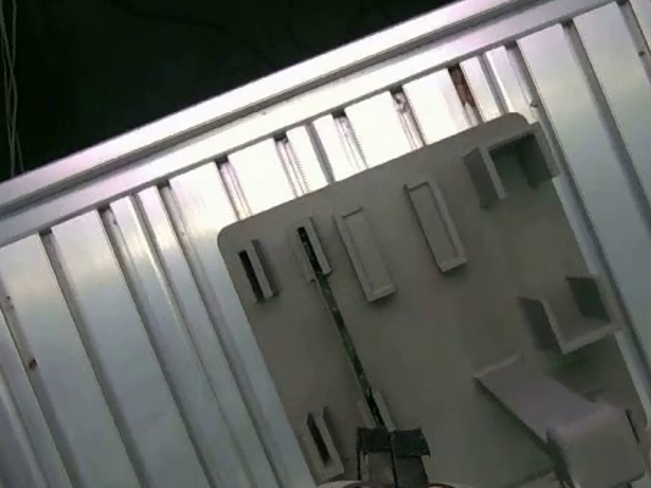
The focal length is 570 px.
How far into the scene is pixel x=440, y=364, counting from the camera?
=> 13.8 inches
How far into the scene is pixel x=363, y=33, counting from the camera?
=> 46.1 inches
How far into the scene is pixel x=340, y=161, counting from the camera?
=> 14.2 inches
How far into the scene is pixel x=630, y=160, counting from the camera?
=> 14.0 inches
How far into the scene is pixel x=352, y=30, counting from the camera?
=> 46.1 inches
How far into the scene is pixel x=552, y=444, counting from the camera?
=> 8.6 inches
